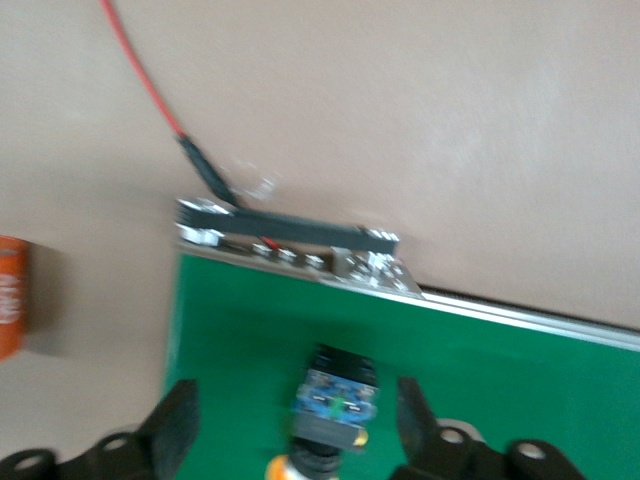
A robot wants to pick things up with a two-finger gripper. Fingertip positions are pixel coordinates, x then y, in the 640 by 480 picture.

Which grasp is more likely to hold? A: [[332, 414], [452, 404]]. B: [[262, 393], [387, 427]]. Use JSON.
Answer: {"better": "B", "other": "finger_hits_object"}

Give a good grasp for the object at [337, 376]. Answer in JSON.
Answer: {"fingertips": [[281, 375], [384, 398]]}

